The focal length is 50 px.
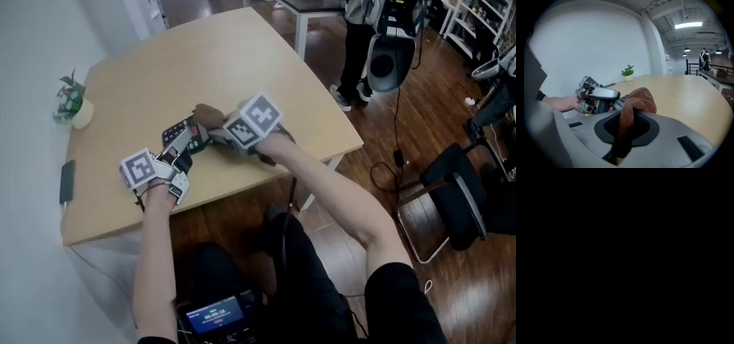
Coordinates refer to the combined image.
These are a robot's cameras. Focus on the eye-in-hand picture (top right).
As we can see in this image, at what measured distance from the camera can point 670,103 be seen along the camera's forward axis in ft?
0.52

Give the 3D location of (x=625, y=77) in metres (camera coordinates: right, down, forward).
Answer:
(-0.046, -0.082, 0.696)

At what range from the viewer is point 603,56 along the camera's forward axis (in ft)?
1.94

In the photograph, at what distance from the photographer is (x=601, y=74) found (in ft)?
1.99

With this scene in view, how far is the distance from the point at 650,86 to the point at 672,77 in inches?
14.82

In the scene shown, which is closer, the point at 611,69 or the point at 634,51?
the point at 611,69

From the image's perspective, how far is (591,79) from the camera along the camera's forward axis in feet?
0.57

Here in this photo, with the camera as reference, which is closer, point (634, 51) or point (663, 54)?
point (634, 51)

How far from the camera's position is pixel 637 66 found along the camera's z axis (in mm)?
961

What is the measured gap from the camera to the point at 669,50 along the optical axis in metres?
2.77

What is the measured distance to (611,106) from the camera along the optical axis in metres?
0.16

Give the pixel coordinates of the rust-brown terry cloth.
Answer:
(637,101)

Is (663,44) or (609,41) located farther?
(663,44)

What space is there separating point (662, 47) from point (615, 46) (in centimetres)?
154.6

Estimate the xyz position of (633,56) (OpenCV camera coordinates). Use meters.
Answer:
(0.095, -0.514, 0.878)

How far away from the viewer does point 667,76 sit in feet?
1.82

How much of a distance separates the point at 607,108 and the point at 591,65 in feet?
2.05

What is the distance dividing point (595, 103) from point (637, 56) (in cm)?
106.5
